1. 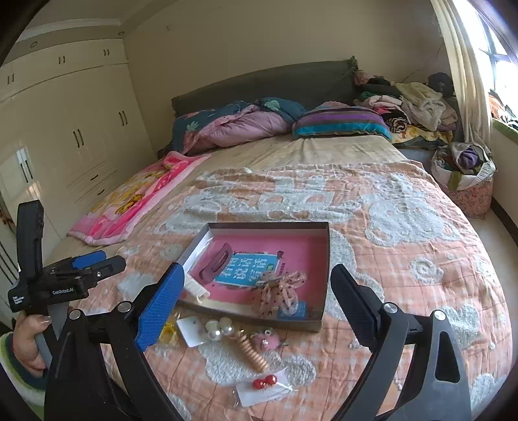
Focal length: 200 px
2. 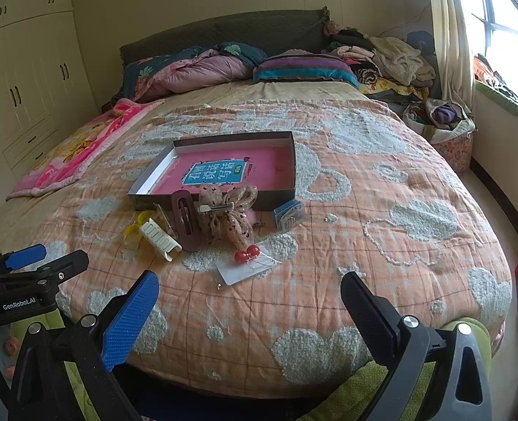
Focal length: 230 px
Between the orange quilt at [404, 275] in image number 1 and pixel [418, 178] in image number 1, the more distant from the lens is pixel [418, 178] in image number 1.
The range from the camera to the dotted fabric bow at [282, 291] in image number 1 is 27.9 cm.
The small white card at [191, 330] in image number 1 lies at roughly 27.8 cm from the camera.
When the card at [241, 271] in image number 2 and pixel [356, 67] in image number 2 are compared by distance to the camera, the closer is the card at [241, 271] in image number 2.
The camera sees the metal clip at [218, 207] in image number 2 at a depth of 29.4 cm.
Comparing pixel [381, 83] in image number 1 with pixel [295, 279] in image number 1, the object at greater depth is pixel [381, 83] in image number 1.
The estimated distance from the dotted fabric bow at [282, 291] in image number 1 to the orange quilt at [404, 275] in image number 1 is 22.8 cm.
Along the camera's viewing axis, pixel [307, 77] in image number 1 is 158.3 cm out.
